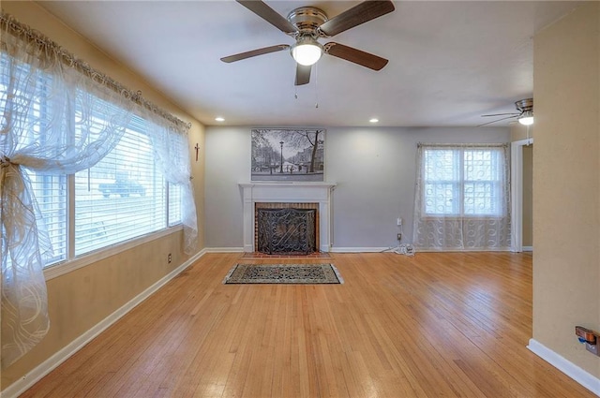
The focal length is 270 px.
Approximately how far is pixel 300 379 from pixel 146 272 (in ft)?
7.02

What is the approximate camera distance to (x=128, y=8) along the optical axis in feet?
5.56

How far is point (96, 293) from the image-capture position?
2.17 meters

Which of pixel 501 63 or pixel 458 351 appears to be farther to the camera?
pixel 501 63

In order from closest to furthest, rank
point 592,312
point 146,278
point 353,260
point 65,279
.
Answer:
point 592,312 < point 65,279 < point 146,278 < point 353,260

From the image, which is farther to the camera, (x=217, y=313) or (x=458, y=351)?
(x=217, y=313)

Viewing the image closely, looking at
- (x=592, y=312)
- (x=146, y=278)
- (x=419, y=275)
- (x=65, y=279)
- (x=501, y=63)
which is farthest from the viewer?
(x=419, y=275)

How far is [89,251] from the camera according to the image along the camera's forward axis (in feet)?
6.97

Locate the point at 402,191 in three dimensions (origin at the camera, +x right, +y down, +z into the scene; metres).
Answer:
(1.91, -0.14, 4.98)

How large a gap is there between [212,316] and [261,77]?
235cm

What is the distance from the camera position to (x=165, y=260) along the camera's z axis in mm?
3361

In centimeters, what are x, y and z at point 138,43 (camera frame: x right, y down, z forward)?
(-126, -121, 209)

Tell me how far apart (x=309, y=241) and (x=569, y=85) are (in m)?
3.80

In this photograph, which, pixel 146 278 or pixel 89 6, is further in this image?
pixel 146 278

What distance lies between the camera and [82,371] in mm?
1729

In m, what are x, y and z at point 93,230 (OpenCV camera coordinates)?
(-1.68, 0.26, 2.18)

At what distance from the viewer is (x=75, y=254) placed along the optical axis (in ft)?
6.52

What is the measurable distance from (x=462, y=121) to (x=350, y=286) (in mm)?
3429

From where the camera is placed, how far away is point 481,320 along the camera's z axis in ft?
7.89

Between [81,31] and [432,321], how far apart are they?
3.64 metres

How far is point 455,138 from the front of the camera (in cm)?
492

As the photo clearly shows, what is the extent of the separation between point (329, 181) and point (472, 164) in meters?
2.65

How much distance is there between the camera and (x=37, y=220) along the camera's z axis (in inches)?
61.5
